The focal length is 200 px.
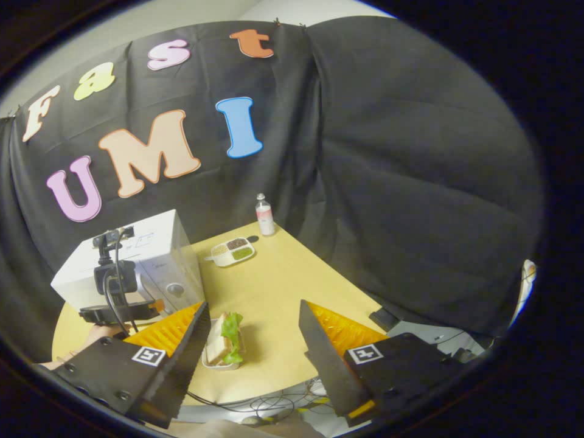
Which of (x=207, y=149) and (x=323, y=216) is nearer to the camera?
(x=207, y=149)

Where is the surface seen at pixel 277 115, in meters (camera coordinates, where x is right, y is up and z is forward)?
(-0.042, 0.539, 0.780)

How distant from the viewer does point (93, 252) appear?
0.337 meters

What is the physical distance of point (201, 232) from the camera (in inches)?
31.60

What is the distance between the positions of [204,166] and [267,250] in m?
0.457

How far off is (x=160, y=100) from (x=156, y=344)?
866mm

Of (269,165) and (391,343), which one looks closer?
(391,343)

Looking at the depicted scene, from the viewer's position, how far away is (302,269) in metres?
0.591

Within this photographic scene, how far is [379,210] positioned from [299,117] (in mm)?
612

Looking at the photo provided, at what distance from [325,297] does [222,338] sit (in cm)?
30.7

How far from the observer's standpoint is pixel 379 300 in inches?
34.91

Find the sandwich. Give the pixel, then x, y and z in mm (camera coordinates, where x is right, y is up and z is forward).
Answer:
(225, 340), at (-95, -222, 241)

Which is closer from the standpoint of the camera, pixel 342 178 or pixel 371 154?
pixel 371 154

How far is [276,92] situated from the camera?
735 millimetres

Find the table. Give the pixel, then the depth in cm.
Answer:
(278, 292), 51.2 cm

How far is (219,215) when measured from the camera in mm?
821

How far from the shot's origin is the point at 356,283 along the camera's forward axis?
3.389 feet

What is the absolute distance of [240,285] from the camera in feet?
1.802

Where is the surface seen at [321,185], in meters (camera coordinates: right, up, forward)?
(0.165, 0.206, 1.044)
